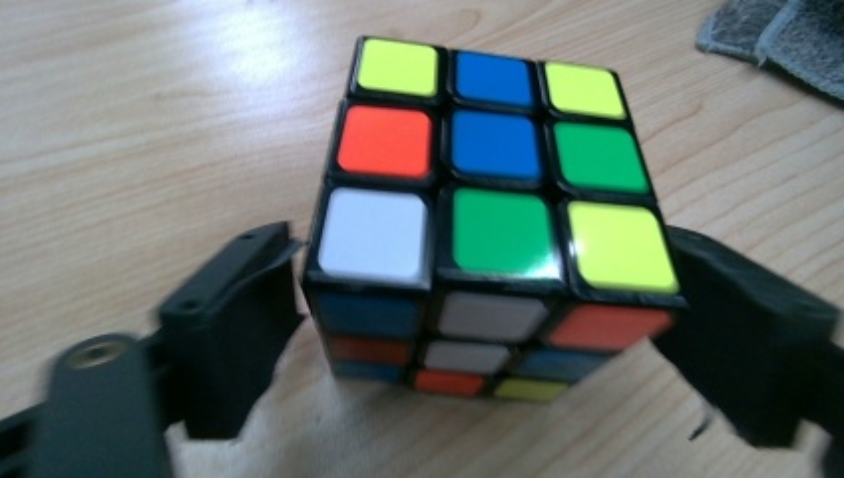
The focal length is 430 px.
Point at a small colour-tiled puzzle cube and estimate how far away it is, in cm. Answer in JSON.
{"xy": [490, 277], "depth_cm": 6.3}
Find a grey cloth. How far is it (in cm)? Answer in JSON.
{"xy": [783, 32], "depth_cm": 19.5}
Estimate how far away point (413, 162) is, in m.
0.067
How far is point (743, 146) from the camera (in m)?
0.167
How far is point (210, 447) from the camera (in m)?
0.097
